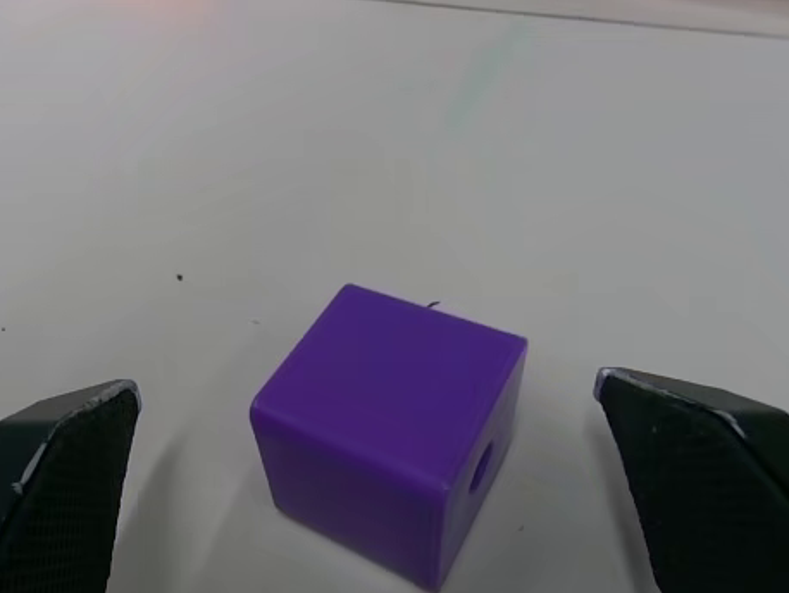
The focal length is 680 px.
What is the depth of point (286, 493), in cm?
10.2
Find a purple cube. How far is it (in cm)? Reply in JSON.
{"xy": [381, 421], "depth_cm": 8.6}
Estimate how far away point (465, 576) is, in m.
0.099
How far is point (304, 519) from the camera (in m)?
0.105
